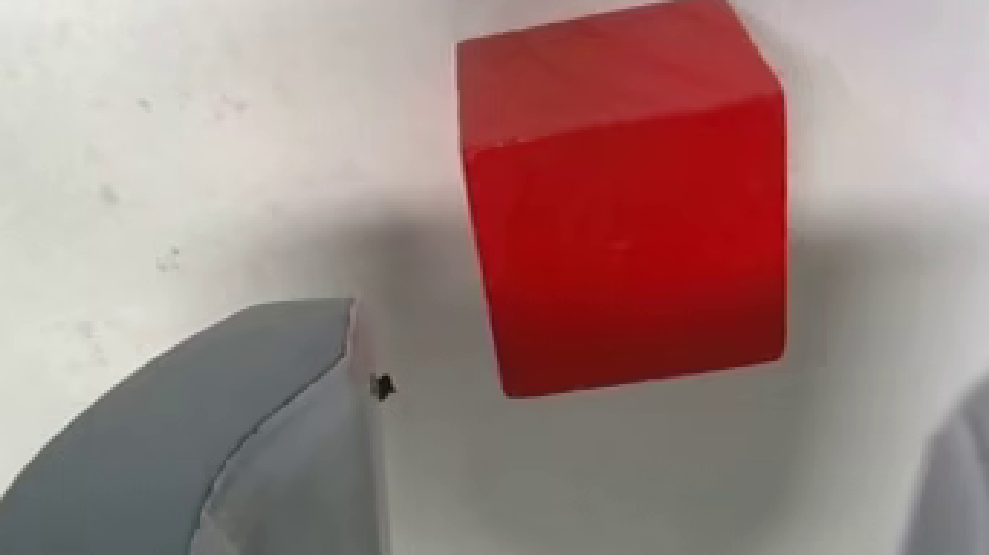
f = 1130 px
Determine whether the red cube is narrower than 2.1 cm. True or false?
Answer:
False.
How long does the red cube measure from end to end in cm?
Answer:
5.4 cm.
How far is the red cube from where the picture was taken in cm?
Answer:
14.0 cm.
